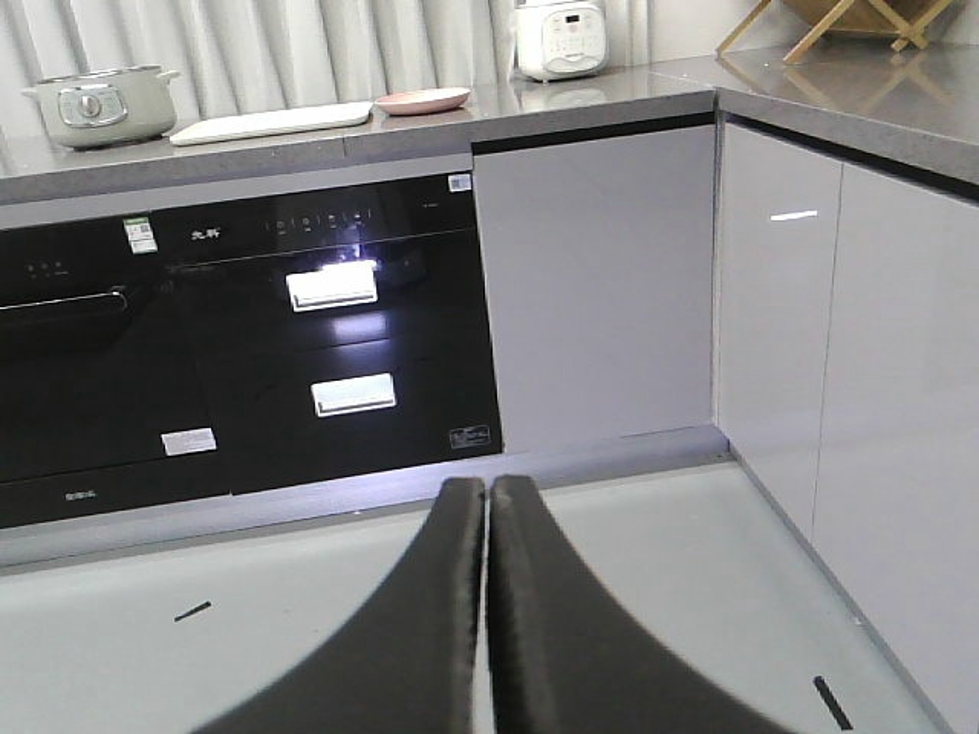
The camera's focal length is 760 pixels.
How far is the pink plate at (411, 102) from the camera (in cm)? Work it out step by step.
Actual size ≈ 17.3 cm
Edges: (380, 107), (466, 96)
Size in the image = √((466 − 380)² + (107 − 96)²) = 87 px
Depth = focal length × actual size / size in the image = 760 × 17.3 / 87 = 151.1 cm
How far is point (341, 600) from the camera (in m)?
1.46
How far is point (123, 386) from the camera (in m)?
1.51
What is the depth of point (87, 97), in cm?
145.5
